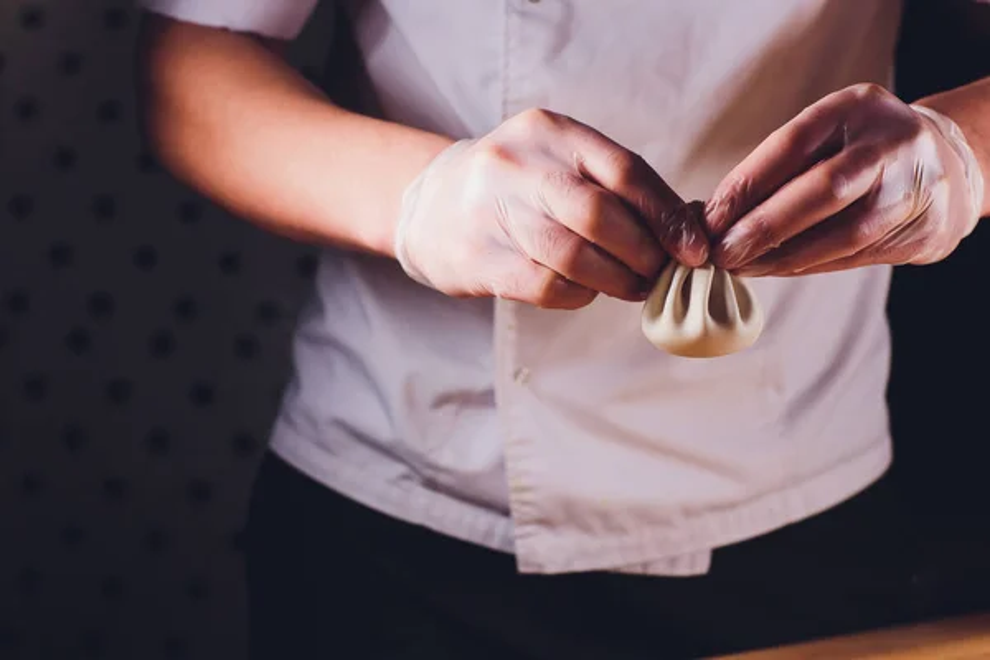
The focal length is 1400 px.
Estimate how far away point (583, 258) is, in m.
0.646
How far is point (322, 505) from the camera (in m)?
0.853
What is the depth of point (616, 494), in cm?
79.0
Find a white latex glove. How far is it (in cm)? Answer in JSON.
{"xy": [543, 216], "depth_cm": 65.7}
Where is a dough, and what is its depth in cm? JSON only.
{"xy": [702, 312], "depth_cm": 68.7}
